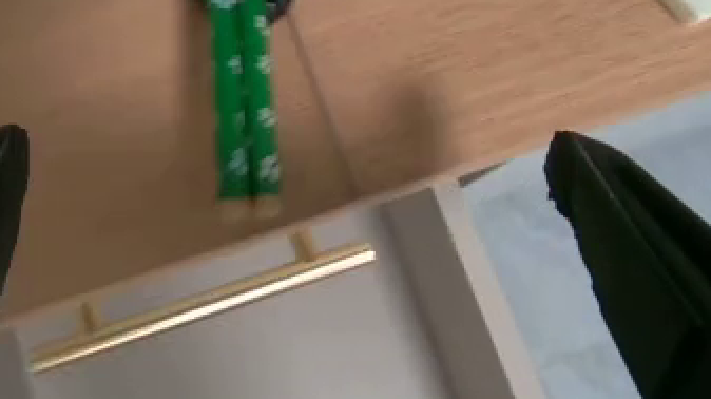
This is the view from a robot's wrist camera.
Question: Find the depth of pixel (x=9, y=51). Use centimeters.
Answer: Roughly 15.9cm

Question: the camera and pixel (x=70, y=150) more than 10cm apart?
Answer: Yes

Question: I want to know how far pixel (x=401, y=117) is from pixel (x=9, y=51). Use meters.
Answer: Roughly 0.099m

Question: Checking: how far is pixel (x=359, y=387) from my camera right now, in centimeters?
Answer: Roughly 57.0cm

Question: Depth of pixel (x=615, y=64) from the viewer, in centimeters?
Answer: Roughly 18.3cm

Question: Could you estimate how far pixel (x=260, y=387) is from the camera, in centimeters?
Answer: Roughly 56.0cm

